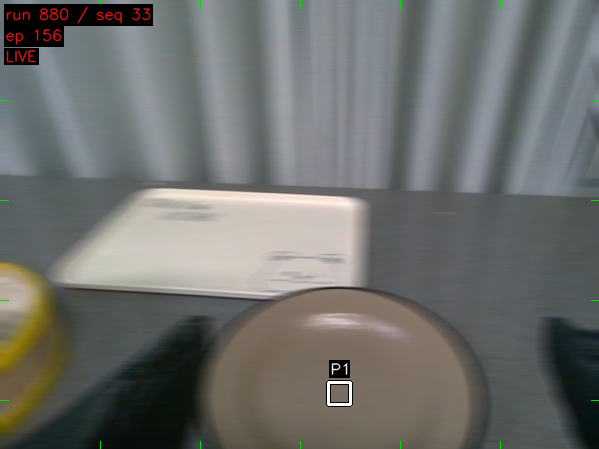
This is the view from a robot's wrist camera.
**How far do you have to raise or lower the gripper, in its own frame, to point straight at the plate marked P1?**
down: 9.0 in

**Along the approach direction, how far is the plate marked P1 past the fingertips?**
~6.6 in

